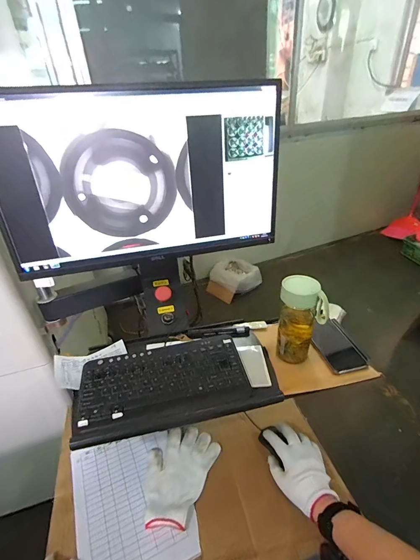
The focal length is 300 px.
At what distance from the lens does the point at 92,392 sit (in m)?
0.561

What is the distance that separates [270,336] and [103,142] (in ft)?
1.750

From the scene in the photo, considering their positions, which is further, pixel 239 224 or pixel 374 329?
pixel 374 329

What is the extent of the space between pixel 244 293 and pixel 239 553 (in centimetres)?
167.8

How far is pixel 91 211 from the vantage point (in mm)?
579

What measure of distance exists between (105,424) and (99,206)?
15.57 inches

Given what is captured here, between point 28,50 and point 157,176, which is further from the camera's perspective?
point 28,50

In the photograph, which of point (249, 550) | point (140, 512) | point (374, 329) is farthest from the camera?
point (374, 329)

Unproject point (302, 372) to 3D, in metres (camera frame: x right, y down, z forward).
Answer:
(0.185, 0.187, 0.604)

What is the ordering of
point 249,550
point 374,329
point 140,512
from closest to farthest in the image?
point 249,550, point 140,512, point 374,329

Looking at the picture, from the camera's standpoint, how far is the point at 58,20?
138.6 centimetres

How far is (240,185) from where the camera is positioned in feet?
2.078

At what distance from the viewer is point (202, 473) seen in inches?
24.19

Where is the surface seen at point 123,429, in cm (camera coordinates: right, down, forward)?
(-14.6, 25.3, 50.7)

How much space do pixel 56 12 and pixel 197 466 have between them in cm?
191.3

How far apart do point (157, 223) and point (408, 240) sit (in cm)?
226.7

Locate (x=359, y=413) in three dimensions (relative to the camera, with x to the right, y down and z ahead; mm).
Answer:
(750, 672, 1503)

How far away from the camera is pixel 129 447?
67.3 centimetres

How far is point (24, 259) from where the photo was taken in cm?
58.5

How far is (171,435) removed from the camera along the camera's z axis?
0.684 metres

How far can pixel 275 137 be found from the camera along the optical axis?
1.991ft

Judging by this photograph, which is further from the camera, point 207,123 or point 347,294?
point 347,294

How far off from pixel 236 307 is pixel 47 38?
1.795 m
